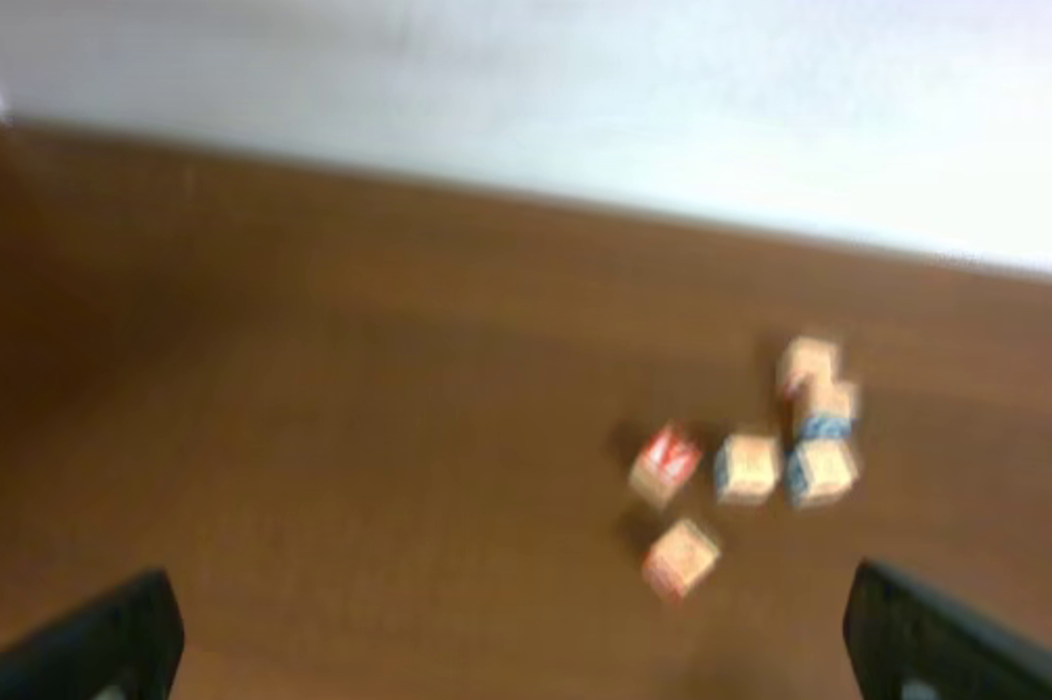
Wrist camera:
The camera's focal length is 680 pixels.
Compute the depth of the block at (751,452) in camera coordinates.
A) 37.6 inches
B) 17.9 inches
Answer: B)
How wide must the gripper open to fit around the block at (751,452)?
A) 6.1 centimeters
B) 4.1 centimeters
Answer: B)
